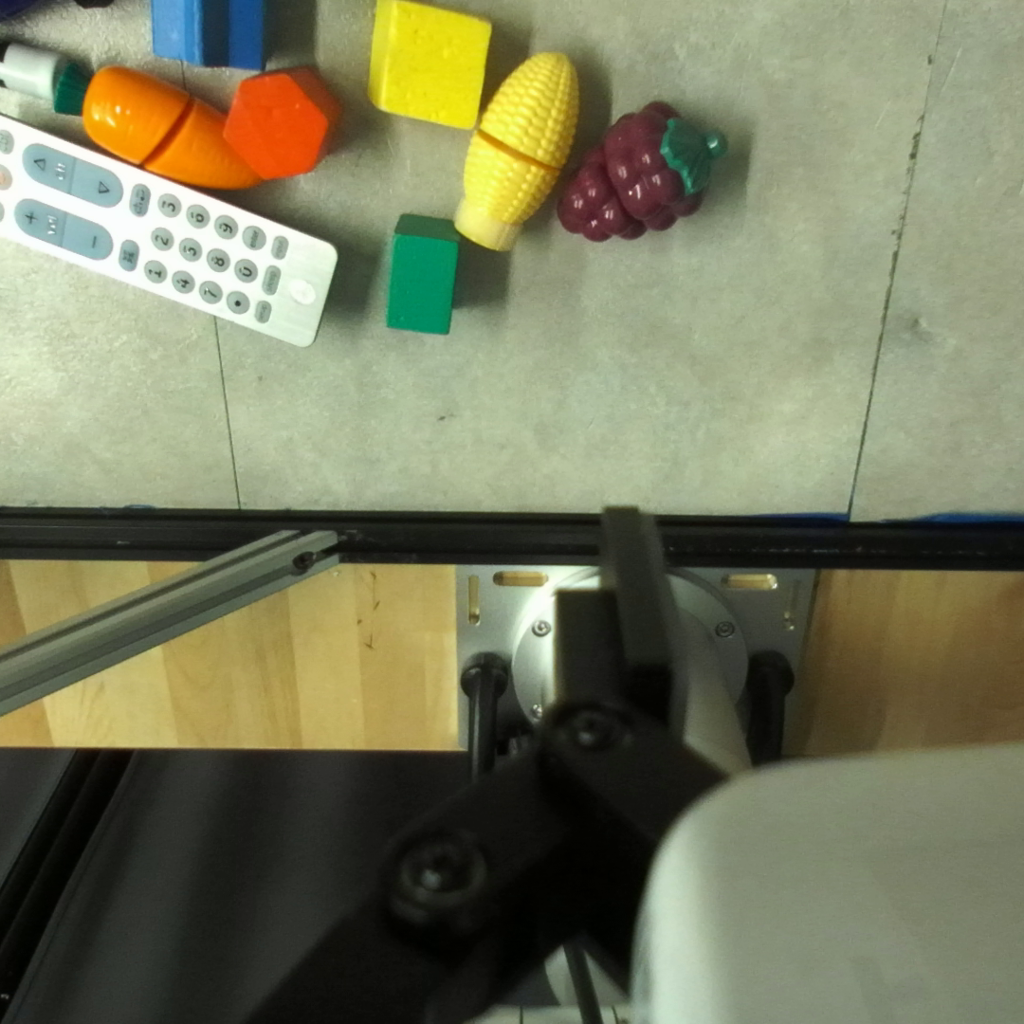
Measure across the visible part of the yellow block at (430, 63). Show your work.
Physical size ≈ 4.5 cm
Edges: (371, 53), (485, 73)
Size in pixels = √((485 - 371)² + (73 - 53)²) = 116 px
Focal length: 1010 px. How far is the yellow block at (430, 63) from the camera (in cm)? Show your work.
Distance = focal length × physical size / size in pixels = 1010 × 4.5 / 116 = 39.2 cm
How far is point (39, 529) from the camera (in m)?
0.50
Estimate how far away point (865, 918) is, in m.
0.07
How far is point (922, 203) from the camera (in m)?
0.44
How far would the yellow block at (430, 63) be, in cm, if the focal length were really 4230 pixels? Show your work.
Distance = focal length × physical size / size in pixels = 4230 × 4.5 / 116 = 164.1 cm
